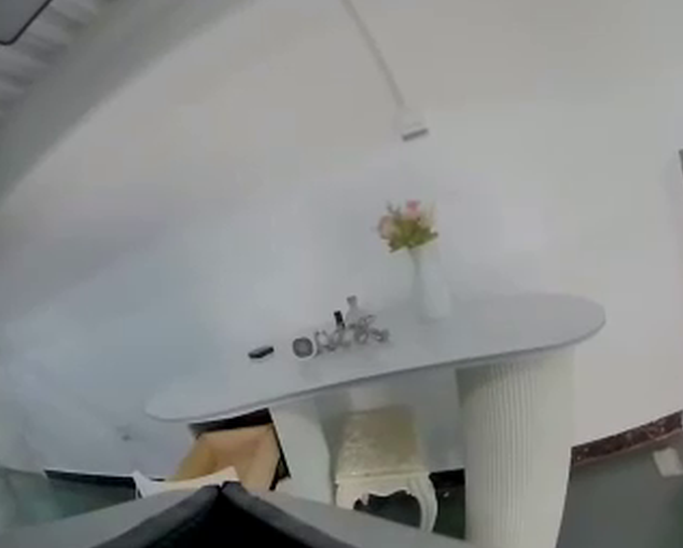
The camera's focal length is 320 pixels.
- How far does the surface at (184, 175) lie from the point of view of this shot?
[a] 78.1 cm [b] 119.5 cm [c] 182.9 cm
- [b] 119.5 cm
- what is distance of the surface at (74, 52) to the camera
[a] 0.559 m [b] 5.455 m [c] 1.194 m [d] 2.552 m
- [c] 1.194 m
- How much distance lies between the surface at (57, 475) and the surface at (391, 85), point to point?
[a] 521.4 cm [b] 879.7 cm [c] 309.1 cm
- [c] 309.1 cm
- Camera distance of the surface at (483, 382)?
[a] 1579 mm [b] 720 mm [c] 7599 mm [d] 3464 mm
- [b] 720 mm
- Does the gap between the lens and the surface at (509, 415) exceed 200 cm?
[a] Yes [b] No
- [b] No
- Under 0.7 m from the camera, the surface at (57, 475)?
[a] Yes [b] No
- [b] No
